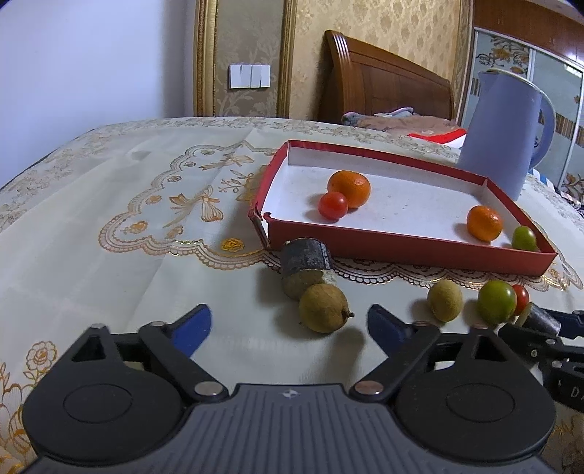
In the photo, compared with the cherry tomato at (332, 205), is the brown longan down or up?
down
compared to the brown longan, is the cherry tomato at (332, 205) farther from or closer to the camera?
farther
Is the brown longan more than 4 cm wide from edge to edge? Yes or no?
no
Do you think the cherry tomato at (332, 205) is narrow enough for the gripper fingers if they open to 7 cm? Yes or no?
yes
